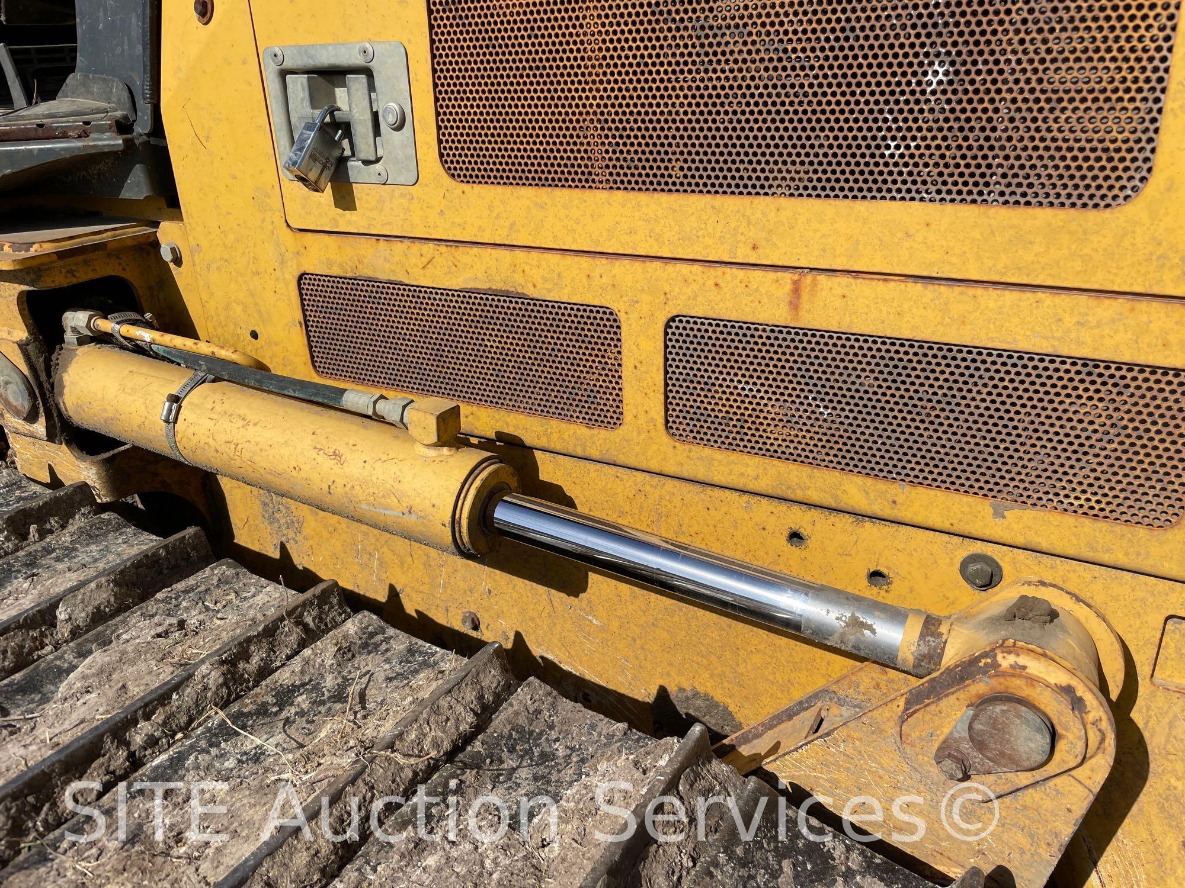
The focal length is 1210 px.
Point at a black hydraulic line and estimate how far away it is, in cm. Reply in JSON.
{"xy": [255, 376], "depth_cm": 108.6}
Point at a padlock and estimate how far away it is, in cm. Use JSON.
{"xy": [316, 150], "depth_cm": 98.9}
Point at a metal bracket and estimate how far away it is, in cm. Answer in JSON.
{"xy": [355, 100], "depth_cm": 99.6}
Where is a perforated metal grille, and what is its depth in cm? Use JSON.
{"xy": [468, 346], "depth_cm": 105.2}
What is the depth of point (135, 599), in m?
1.055
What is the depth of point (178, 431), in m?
1.102
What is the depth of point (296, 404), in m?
1.084
